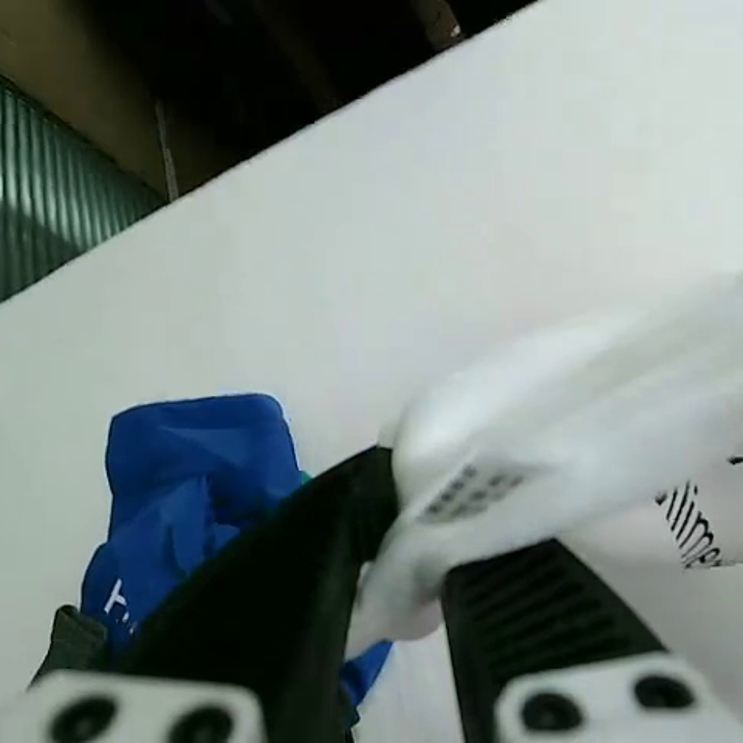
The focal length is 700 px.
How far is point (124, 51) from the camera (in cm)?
142.8
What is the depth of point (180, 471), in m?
0.41
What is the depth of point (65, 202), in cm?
109.9
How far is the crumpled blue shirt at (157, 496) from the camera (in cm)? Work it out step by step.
True size: about 13.6 cm
Edges: (93, 555), (267, 396)
Size in the image = sqrt((267 - 93)^2 + (555 - 396)^2) = 236 px
Depth = focal length * true size / size in the image = 700 * 13.6 / 236 = 40.3 cm
